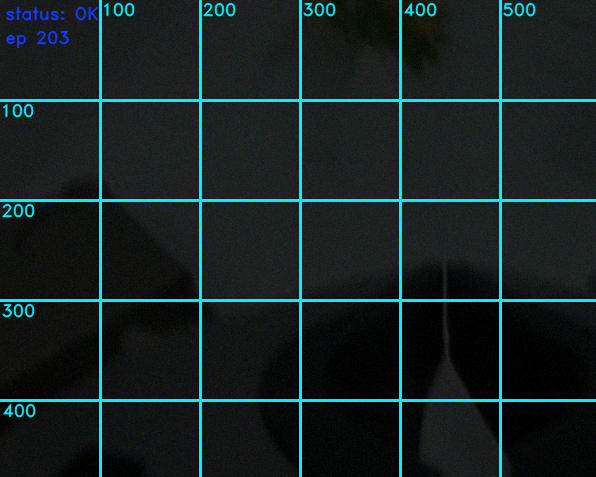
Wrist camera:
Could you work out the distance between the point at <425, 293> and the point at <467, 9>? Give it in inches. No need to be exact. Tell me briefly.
19 inches or so.
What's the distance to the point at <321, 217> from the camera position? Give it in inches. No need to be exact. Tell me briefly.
The point at <321, 217> sits about 16 inches away.
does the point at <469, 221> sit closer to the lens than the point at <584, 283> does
Nope.
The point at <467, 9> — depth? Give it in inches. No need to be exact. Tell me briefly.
Estimated at 14 inches.
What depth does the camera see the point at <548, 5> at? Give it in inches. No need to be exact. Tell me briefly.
Depth: 13 inches.
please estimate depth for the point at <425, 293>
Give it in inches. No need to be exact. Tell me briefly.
4 inches or so.
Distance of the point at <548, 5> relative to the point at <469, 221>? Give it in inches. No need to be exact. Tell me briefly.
~17 inches
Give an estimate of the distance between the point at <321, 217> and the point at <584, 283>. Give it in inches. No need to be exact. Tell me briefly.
Somewhere around 12 inches.
